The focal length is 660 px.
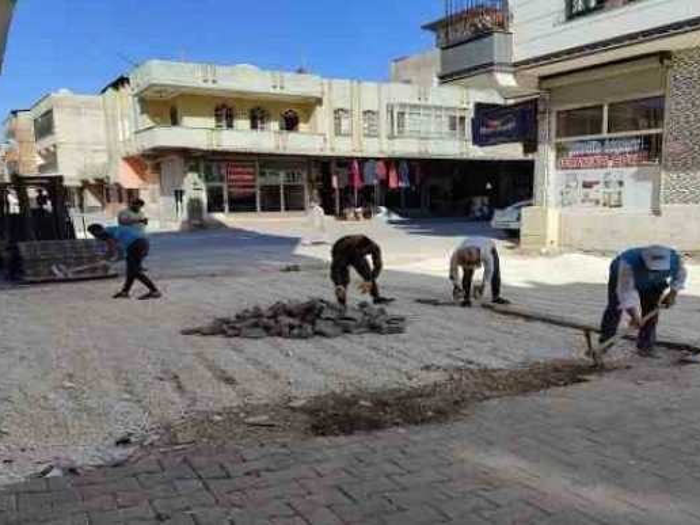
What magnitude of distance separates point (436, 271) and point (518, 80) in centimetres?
589

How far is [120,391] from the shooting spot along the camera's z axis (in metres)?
5.19

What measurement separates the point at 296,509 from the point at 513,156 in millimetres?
38813

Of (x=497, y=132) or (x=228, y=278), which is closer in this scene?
(x=228, y=278)

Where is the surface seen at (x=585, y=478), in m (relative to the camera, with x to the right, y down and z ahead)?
(1.23, 1.12, 3.34)

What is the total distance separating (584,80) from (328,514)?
14205mm

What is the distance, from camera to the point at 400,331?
7.25m

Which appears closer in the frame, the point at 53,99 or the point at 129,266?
the point at 129,266

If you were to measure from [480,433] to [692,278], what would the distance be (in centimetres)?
860

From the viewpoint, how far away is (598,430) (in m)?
4.04

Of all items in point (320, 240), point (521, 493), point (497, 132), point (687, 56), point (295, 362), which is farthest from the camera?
point (320, 240)

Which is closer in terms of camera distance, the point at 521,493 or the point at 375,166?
the point at 521,493

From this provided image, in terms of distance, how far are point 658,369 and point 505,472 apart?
2792mm

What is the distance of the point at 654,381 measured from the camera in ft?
16.8

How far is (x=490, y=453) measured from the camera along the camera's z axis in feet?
12.2

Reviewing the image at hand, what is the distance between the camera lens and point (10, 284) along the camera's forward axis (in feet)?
41.2

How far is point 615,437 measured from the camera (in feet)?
12.8

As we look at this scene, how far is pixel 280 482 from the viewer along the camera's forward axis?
338 centimetres

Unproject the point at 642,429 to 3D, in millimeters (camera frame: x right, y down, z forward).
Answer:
(1852, 1058, 4039)

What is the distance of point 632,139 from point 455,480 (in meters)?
12.6

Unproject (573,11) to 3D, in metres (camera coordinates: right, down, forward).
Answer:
(4.91, -5.53, 14.15)

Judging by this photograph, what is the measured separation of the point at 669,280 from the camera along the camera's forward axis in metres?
5.62

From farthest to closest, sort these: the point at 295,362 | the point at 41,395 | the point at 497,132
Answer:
the point at 497,132 > the point at 295,362 > the point at 41,395
